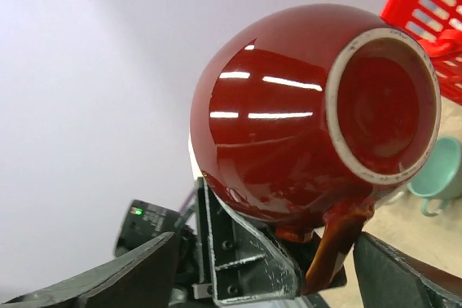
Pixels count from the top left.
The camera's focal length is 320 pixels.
[request] Where does the red mug near (315,113) sit laterally compared with the fingertips?
[reply] Right: 17 millimetres
[request] Is the gripper going to be short of the handle near (444,203) even after moving 300 millimetres in the direction it points? (yes/no)
[reply] No
[request] would 500 millimetres of forward travel leave the gripper short of the teal mug near (451,177)
(yes/no)
[reply] No
[request] Gripper needs to go left or right to reach the teal mug near (451,177)?
[reply] Right
[request] Side offset from my fingertips to the handle near (444,203)?
[reply] Right: 264 millimetres
